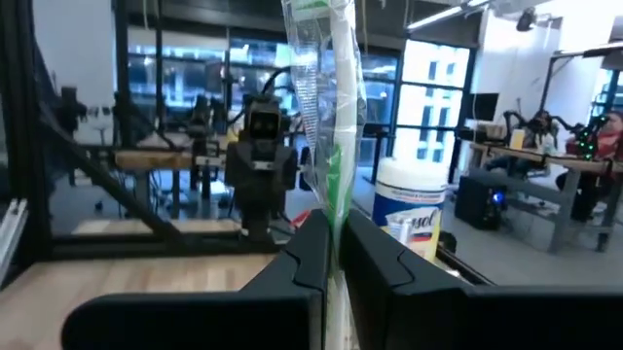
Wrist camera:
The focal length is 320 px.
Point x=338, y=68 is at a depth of 0.096 meters.
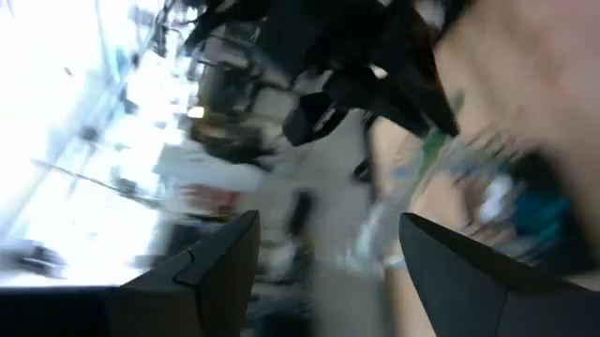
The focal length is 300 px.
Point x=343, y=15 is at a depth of 0.174 meters.
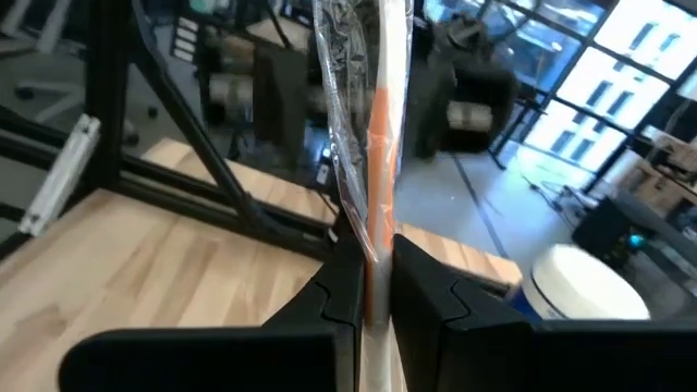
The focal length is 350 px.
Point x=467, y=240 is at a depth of 2.431 meters.
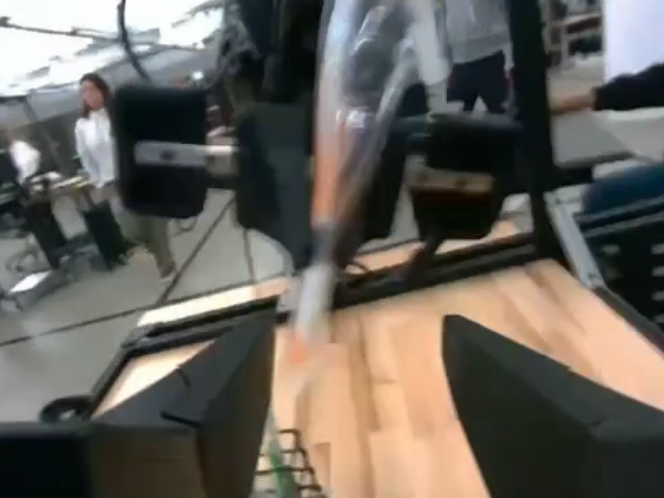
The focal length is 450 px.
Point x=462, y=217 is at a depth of 0.238 meters.
